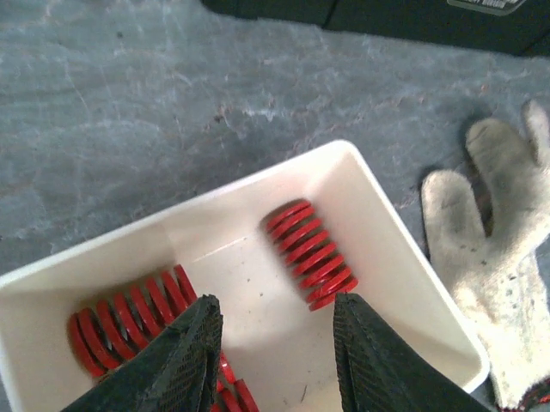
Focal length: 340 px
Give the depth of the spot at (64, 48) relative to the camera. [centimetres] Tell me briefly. 21.8 cm from the camera.
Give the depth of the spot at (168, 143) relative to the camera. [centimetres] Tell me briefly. 21.0 cm from the camera.
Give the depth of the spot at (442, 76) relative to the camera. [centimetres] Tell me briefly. 28.1 cm from the camera.
